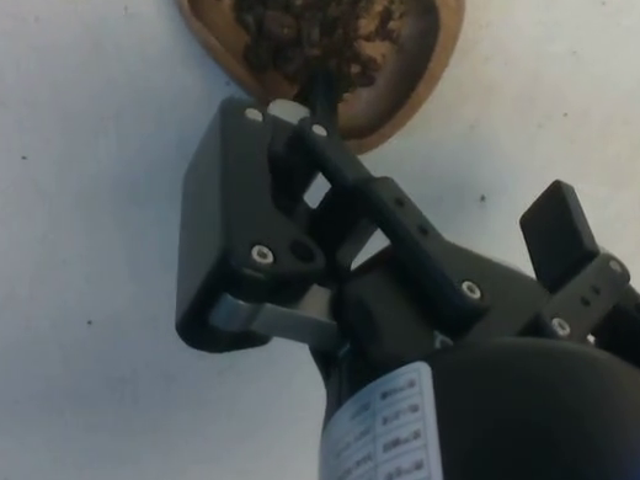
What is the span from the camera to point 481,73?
11.04 inches

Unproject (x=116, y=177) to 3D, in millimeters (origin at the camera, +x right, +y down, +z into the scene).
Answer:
(-82, -25, 305)

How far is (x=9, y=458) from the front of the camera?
0.409m

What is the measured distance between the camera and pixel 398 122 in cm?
27.6

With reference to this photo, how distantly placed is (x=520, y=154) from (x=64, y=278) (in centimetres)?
20.4

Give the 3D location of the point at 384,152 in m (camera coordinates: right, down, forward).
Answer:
(0.026, -0.035, 0.300)

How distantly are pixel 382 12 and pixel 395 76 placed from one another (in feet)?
0.078

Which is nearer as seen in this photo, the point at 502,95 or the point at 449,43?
the point at 449,43

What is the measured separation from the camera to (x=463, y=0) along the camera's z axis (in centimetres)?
24.2

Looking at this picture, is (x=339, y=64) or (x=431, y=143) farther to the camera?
(x=431, y=143)

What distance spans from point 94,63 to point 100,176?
1.91 inches

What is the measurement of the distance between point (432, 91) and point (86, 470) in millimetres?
284

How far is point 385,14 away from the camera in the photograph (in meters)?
0.262

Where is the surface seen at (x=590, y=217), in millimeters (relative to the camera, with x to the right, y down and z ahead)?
(116, -10, 321)

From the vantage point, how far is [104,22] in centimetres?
26.7

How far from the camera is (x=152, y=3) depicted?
26.3 cm

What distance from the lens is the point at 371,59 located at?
0.270 m

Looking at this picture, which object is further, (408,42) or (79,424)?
(79,424)

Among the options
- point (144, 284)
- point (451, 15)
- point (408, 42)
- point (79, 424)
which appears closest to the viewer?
point (451, 15)

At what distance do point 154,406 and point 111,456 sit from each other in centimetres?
4.7

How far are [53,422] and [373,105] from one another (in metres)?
0.242

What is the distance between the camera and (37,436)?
0.399 metres

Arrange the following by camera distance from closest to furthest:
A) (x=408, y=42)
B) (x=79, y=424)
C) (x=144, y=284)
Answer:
(x=408, y=42) → (x=144, y=284) → (x=79, y=424)
